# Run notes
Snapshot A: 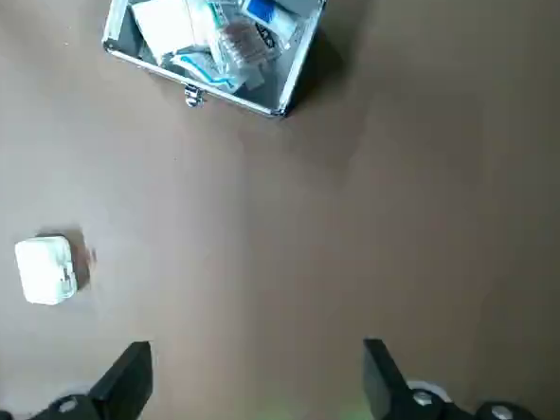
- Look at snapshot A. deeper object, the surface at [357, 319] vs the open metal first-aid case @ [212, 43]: the surface at [357, 319]
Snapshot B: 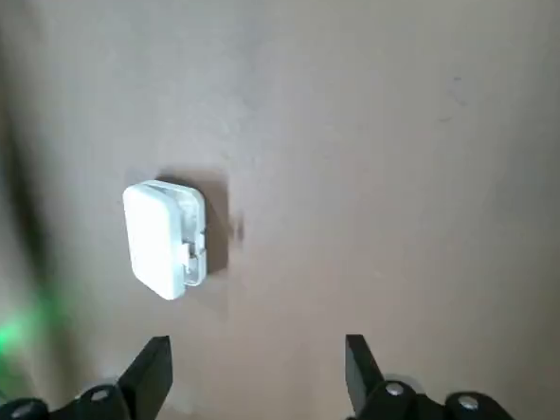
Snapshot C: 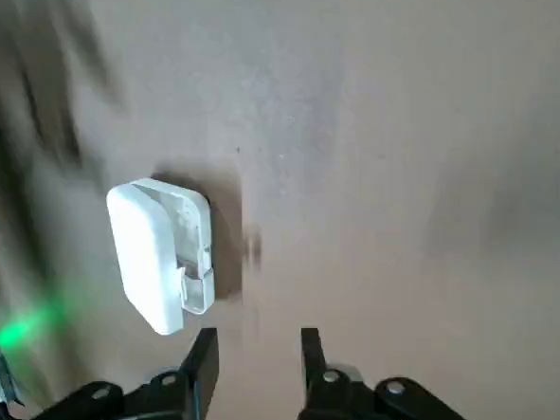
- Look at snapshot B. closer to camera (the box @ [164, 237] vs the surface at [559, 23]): the surface at [559, 23]
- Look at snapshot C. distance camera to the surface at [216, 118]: 10 inches
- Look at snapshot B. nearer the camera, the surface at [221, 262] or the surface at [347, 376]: the surface at [347, 376]
